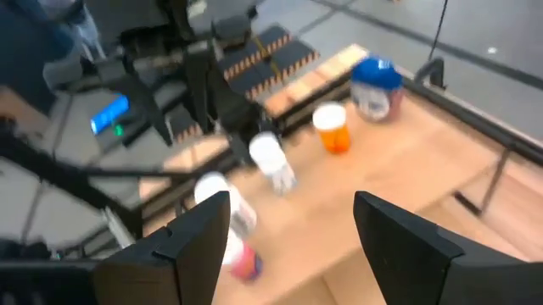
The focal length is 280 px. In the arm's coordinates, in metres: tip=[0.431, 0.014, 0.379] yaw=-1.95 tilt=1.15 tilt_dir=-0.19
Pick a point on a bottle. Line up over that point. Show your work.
Bottle: at (376, 79)
Where the gripper would land: below the picture
Offset right in the picture ≈ 0.079 m
Offset up in the picture ≈ 0.263 m
Picture right, in the arm's axes = (cos(yaw), sin(yaw)) = (cos(-1.95), sin(-1.95)) = (-0.370, -0.929)
Picture up, in the arm's axes = (-sin(yaw), cos(yaw)) = (0.929, -0.370)
Move = offset right × picture right + offset up × picture up = 0.079 × (-0.370, -0.929) + 0.263 × (0.929, -0.370) = (0.215, -0.171) m
New position = tip + move = (0.431, 0.014) + (0.215, -0.171) = (0.646, -0.157) m
Length of the move = √(0.215² + (-0.171)²) = 0.275 m
Already lined up (within 0.02 m)? 0.275 ≥ 0.02, so no
